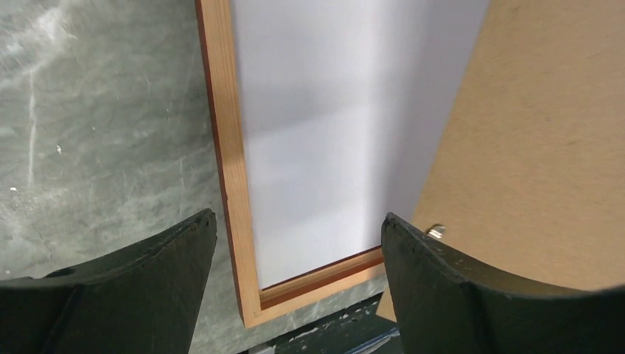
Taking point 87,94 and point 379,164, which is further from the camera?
point 379,164

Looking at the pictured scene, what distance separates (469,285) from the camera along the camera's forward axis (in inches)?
2.65

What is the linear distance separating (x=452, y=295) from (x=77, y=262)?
0.211 m

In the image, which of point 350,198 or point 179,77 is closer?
point 179,77

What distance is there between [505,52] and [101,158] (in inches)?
8.29

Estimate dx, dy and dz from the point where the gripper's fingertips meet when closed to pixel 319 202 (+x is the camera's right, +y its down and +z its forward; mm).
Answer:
(13, 2, 113)

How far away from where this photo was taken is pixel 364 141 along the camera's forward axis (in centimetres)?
26.3

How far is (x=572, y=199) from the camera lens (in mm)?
154

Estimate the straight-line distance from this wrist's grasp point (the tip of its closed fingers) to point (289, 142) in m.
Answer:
0.092

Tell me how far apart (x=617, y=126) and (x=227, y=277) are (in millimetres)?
246

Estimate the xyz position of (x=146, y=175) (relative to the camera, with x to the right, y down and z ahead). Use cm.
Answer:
(-10.0, -0.2, 19.1)

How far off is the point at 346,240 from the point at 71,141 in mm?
216

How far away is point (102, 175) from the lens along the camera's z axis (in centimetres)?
18.0

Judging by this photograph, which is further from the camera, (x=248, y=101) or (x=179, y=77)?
(x=248, y=101)

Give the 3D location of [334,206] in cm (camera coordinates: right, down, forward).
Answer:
(2.0, 2.4, 27.2)

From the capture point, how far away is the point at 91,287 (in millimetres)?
64

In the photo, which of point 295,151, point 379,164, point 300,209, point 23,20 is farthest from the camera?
point 379,164

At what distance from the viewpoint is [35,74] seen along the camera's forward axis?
151mm

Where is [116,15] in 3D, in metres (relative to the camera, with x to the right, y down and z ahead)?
(-0.097, -0.081, 0.157)

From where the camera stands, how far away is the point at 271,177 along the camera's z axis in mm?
233

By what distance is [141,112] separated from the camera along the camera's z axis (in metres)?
0.178

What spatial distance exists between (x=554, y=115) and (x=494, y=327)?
0.125 m

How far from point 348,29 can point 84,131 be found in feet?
0.570

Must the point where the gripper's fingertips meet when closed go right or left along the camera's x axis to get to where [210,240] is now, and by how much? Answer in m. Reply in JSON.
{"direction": "left", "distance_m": 0.038}

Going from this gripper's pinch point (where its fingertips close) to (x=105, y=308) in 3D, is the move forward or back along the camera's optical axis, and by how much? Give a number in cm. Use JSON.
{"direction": "back", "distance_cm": 8.1}

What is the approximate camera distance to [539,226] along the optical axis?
0.168 meters

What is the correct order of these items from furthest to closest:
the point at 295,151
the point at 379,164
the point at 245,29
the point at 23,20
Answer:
the point at 379,164 > the point at 295,151 > the point at 245,29 > the point at 23,20
